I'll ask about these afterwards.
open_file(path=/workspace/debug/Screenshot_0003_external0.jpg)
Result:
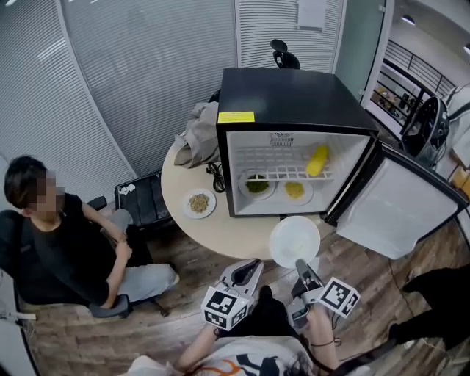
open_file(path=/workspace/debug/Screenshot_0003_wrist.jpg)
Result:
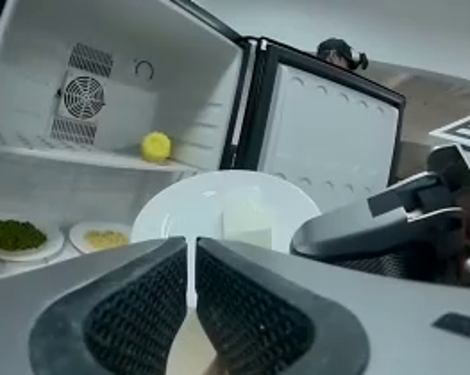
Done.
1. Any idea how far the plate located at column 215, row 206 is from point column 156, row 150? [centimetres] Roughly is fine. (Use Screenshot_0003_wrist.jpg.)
about 21 cm
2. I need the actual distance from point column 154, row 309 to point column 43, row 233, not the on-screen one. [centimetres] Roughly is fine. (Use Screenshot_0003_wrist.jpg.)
about 40 cm
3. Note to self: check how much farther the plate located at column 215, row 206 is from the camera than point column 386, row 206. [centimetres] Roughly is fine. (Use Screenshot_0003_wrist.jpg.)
about 7 cm
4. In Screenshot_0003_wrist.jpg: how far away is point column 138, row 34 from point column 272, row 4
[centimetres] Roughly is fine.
about 272 cm
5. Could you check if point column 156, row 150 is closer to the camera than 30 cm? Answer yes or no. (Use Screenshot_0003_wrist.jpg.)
no
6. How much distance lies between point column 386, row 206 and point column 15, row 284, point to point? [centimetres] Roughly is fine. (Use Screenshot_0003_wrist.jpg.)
about 19 cm
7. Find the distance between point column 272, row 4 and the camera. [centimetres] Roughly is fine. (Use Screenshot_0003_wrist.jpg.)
about 246 cm
